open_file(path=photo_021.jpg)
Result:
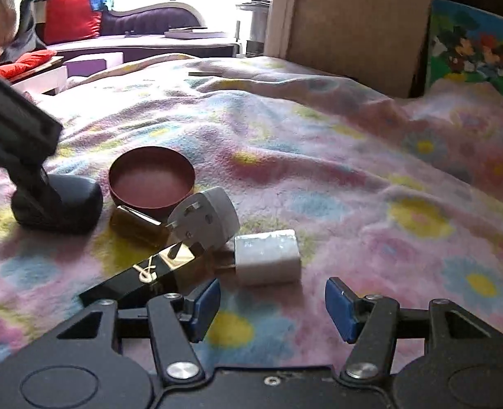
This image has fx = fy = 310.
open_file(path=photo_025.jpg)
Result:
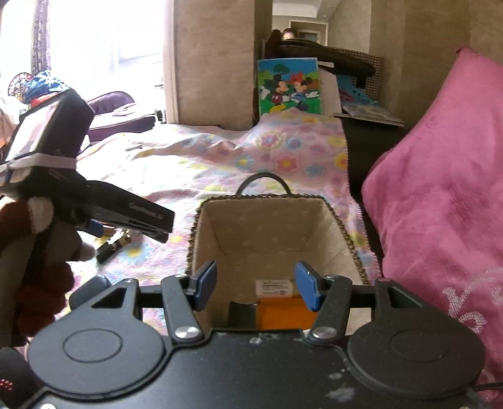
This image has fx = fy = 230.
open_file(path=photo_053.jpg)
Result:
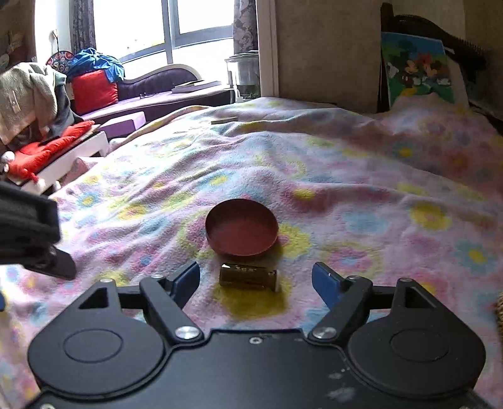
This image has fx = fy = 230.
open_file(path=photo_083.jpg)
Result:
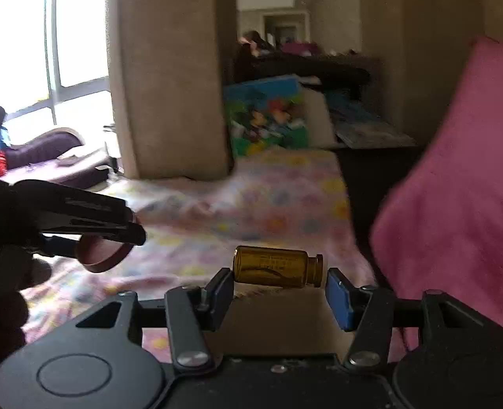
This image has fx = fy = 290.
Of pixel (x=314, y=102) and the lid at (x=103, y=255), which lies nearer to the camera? lid at (x=103, y=255)
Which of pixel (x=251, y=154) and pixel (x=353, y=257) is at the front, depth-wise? pixel (x=353, y=257)
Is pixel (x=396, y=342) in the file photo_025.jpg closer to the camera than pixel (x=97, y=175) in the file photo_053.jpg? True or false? true
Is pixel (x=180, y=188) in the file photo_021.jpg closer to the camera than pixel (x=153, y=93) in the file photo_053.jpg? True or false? true
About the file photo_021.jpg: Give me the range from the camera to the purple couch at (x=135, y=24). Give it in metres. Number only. 1.558
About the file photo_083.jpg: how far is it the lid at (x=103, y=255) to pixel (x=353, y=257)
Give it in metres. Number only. 0.489
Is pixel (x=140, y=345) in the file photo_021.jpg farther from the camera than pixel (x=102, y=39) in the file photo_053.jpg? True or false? false
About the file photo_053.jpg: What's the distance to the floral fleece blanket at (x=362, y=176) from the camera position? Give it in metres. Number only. 0.321
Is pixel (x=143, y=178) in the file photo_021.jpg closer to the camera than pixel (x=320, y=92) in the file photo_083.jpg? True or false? true
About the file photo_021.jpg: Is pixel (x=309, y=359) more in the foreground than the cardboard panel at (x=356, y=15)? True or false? true
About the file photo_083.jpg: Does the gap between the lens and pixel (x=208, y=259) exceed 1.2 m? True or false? false
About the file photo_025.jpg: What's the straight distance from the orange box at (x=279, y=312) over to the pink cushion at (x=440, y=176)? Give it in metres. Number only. 0.339
